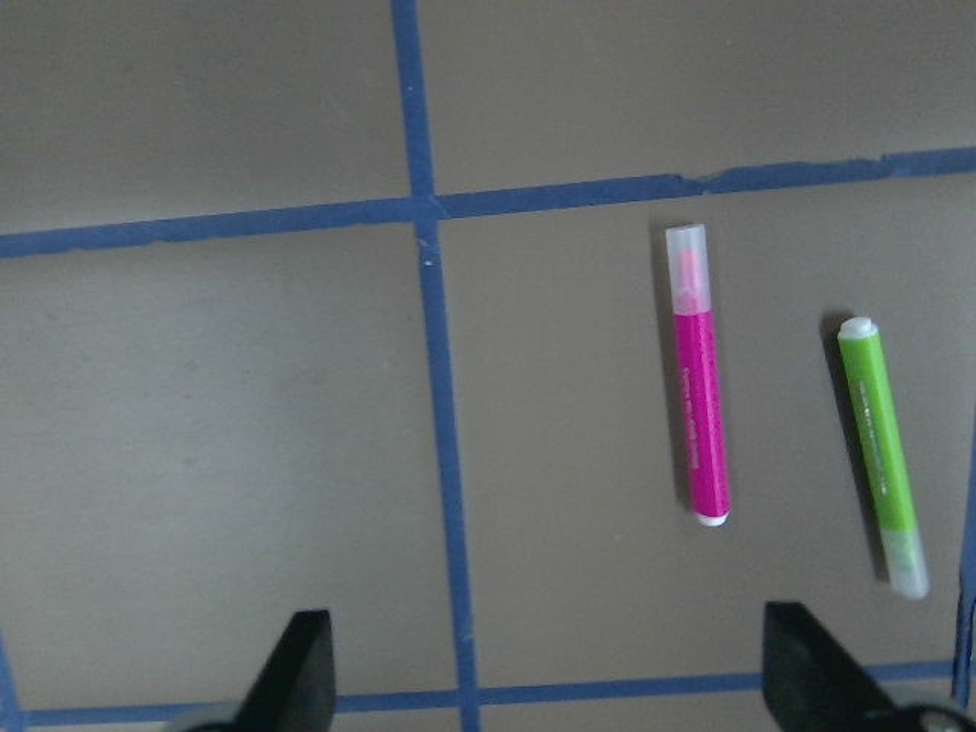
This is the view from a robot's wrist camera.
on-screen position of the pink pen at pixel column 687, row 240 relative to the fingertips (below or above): above
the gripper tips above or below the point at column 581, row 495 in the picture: below
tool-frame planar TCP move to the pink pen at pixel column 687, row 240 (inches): 2.7 right, then 3.7 up
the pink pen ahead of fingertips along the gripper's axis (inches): 5.6
